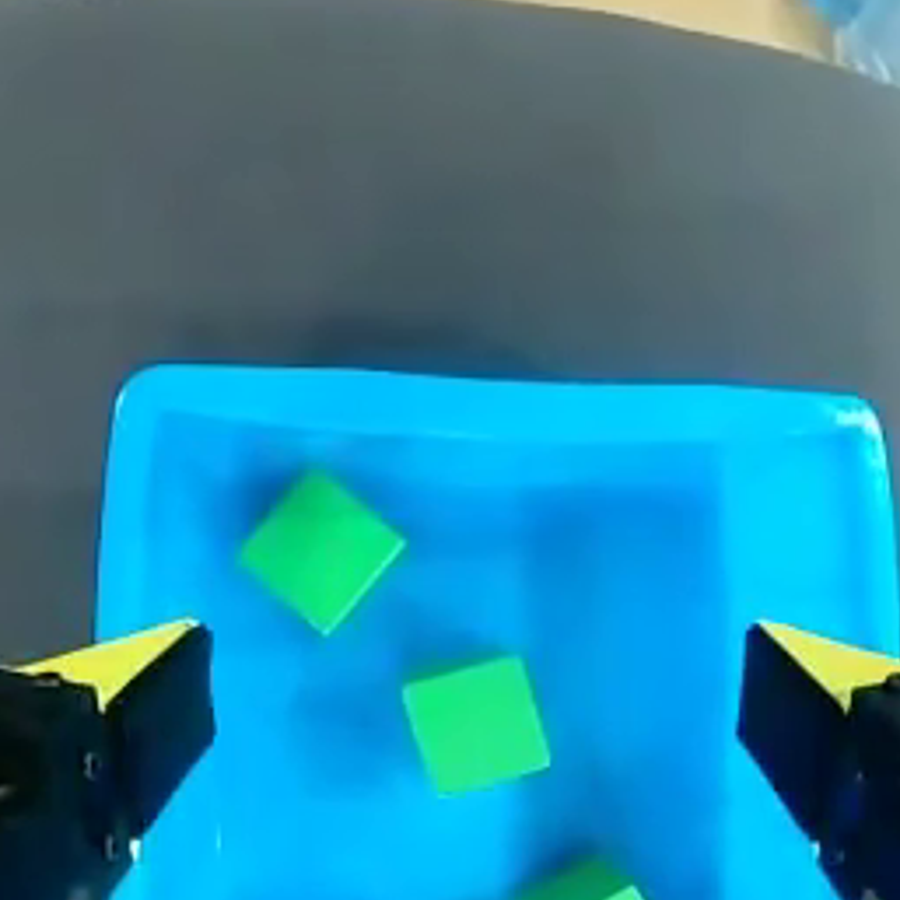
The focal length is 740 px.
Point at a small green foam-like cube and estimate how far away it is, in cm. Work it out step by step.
Location: (320, 548)
Endpoints: (273, 508), (368, 591)
Size in pixels = √((368 − 273)² + (591 − 508)²) = 126 px
Physical size ≈ 3.0 cm
Distance from the camera = focal length × physical size / size in pixels = 740 × 3.0 / 126 = 17.6 cm
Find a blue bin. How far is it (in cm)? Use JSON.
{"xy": [670, 506], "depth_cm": 21.2}
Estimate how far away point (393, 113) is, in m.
0.241
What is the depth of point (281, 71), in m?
0.239
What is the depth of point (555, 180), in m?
0.244
